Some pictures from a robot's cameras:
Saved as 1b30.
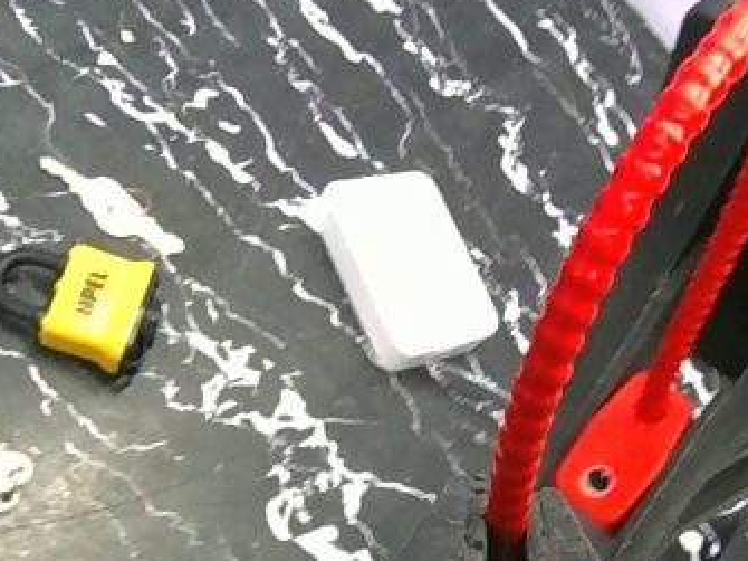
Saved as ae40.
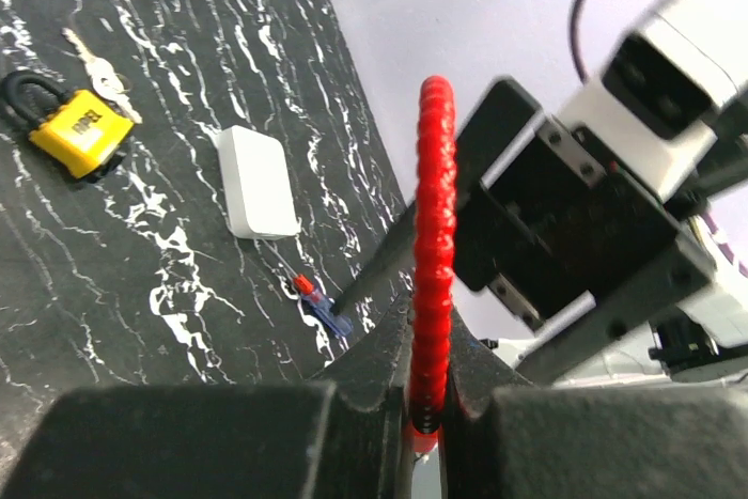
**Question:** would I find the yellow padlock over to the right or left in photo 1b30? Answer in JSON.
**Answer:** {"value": "left"}

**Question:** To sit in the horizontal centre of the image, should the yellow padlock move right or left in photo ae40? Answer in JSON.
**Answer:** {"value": "right"}

